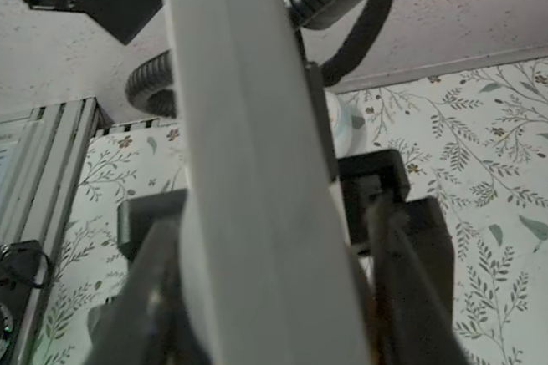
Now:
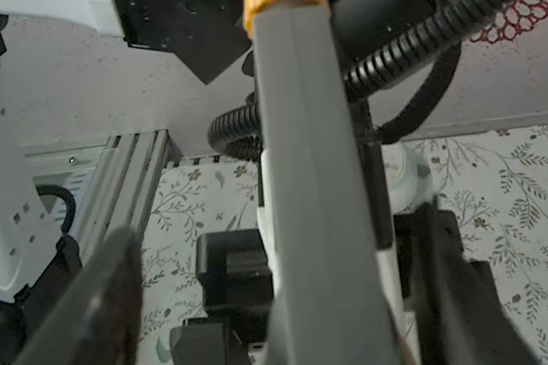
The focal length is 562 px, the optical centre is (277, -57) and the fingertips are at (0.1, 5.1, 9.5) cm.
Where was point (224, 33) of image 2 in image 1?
out of view
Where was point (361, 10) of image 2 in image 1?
out of view
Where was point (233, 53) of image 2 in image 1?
[151, 5]
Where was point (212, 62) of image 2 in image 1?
[129, 18]
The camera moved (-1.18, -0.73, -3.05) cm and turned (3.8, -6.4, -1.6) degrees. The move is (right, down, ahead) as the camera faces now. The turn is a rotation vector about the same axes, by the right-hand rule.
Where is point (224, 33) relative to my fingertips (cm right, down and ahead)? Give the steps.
Same point in image 1: out of view, so can't triangulate
Depth ≈ 24.9 cm
Right of the camera ≈ -2.4 cm
Down from the camera ≈ 3.7 cm
From the fingertips = (right, down, depth) − fingertips = (-2.4, 3.7, 24.9) − (0.1, 5.1, 9.5) = (-2.5, -1.4, 15.4) cm
Between the fingers? no
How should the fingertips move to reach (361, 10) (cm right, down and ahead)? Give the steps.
Same point in image 1: out of view, so can't triangulate
Depth ≈ 22.4 cm
Right of the camera ≈ 3.3 cm
Down from the camera ≈ 2.5 cm
From the fingertips = (right, down, depth) − fingertips = (3.3, 2.5, 22.4) − (0.1, 5.1, 9.5) = (3.2, -2.6, 12.9) cm
Between the fingers? no
